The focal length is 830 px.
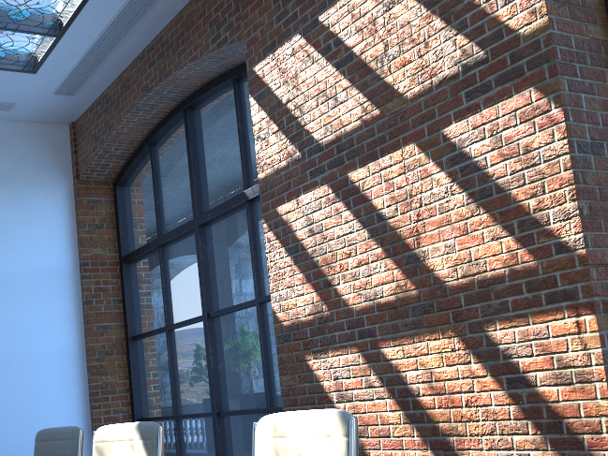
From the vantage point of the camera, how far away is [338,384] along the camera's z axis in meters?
4.69

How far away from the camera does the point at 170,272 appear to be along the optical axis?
778cm

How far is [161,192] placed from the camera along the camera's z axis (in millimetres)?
7955

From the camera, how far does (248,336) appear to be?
257 inches

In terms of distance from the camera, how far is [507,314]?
3.65 meters

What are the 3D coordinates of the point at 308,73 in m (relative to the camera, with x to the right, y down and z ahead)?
(0.03, -0.91, 4.99)

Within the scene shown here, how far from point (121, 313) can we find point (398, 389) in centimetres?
488

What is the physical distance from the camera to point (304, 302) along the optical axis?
500 centimetres

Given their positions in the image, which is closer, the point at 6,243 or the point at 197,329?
the point at 197,329

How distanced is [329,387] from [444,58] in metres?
1.95

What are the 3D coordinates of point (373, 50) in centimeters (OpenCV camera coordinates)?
(37, -94, 448)

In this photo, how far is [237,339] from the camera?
21.9 ft

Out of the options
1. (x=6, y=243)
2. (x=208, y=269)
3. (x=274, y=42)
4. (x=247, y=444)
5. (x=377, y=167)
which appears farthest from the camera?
(x=6, y=243)

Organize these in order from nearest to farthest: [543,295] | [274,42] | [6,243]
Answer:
1. [543,295]
2. [274,42]
3. [6,243]

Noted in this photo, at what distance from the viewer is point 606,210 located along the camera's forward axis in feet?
11.3

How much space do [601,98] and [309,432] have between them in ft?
6.81

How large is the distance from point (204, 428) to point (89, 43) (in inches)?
134

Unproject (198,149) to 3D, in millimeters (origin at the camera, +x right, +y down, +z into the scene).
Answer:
(-929, -687, 7304)

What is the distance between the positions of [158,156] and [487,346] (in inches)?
196

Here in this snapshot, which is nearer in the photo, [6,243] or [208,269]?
[208,269]

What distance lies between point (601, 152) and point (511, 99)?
17.5 inches

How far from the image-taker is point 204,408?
7.16 metres
